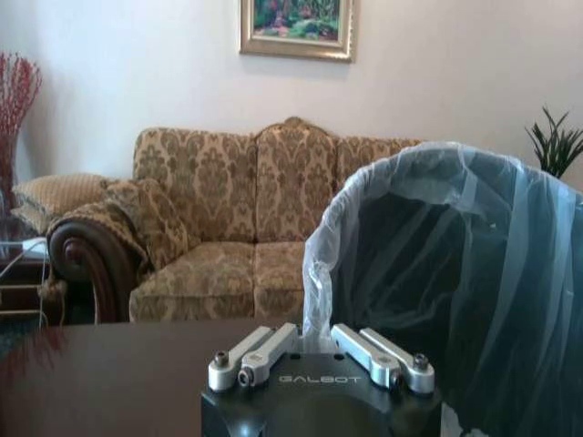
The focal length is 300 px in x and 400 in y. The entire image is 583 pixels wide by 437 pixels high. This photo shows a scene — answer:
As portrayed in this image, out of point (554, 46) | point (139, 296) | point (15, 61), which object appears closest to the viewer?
point (139, 296)

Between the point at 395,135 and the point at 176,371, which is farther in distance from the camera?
the point at 395,135

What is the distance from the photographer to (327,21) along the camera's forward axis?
2136mm

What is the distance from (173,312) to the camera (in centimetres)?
128.5

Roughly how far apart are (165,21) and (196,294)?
4.949 ft

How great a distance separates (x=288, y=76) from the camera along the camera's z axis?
7.096 feet

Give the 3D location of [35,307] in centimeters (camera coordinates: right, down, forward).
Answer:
(-119.2, 30.1, 135.5)

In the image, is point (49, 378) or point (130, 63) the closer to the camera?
point (49, 378)

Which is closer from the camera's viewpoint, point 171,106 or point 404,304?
point 404,304

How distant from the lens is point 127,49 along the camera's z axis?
1998 millimetres

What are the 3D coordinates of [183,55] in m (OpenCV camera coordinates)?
(-0.773, -0.853, 2.051)

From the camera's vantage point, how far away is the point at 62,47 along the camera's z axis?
1945 mm

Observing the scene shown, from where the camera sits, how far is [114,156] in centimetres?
206.1

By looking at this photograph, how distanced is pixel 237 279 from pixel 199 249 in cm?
41.3

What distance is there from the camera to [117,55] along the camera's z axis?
199.4cm

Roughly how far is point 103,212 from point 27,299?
1.508ft

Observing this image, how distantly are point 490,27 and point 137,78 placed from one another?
2652mm

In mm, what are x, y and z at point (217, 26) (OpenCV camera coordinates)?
(-542, -1007, 2057)

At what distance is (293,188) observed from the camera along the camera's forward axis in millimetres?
1934

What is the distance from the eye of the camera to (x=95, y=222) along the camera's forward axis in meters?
1.279

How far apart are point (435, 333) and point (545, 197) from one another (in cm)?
13.8

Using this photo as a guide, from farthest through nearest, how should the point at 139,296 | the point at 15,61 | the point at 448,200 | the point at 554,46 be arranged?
the point at 554,46 > the point at 15,61 > the point at 139,296 > the point at 448,200

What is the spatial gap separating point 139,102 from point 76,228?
1.024m
